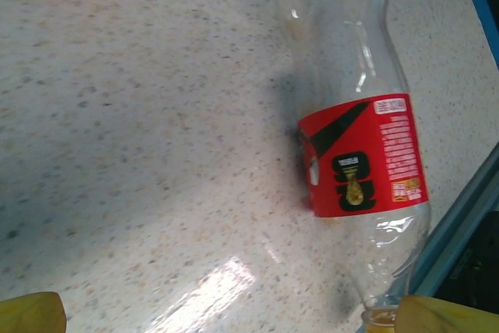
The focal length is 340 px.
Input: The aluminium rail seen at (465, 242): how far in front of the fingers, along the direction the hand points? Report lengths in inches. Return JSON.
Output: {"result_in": 8.5}
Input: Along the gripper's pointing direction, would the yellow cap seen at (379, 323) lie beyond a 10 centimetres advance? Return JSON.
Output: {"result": false}
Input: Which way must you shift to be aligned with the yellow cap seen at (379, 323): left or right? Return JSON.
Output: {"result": "right"}
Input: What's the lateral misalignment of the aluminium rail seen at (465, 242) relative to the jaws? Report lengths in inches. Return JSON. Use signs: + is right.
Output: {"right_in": 9.6}
